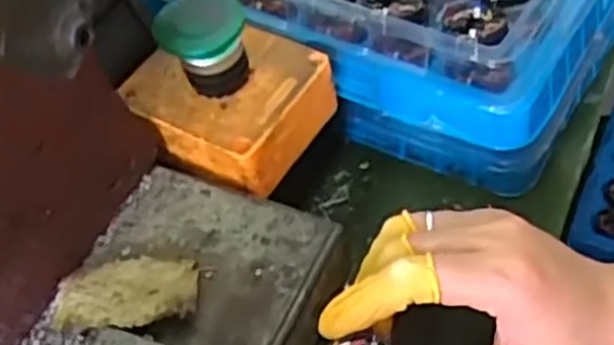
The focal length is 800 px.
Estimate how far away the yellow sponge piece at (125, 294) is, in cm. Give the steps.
Endpoints: (56, 295), (199, 291)
Physical size ≈ 5.7 cm
Size in the image = √((199 - 56)² + (295 - 291)²) = 143 px
Distance = focal length · physical size / size in the image = 800 · 5.7 / 143 = 31.9 cm
